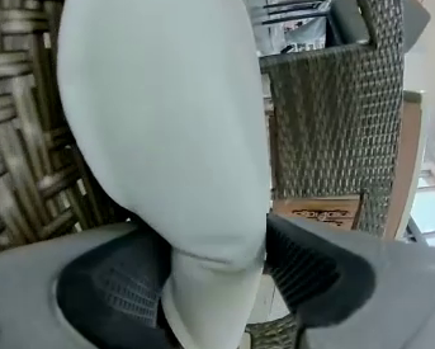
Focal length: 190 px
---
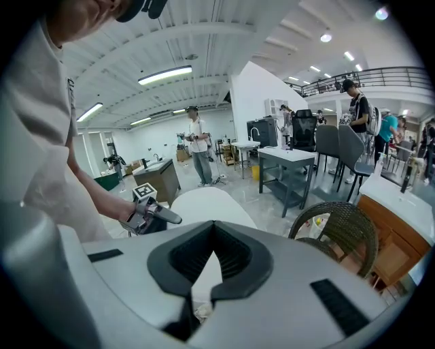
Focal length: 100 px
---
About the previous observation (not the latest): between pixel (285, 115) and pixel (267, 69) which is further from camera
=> Pixel (285, 115)
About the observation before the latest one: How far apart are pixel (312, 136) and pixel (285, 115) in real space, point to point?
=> 64 millimeters
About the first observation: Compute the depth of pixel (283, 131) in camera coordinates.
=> 308 millimeters
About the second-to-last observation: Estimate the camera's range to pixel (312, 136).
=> 305 millimeters
